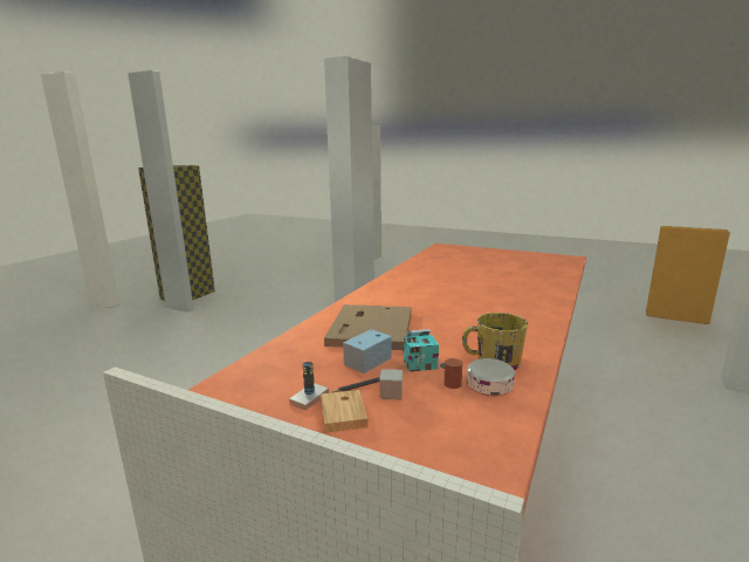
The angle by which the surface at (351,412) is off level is 0 deg.
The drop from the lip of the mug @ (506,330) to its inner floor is 8.4 cm.
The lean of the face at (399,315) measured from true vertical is 90 deg.
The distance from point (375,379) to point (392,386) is 6.7 cm.
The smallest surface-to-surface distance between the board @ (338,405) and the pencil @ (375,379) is 2.1 cm.
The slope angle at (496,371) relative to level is 0 deg.
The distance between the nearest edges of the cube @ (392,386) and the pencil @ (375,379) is 1.7 cm.
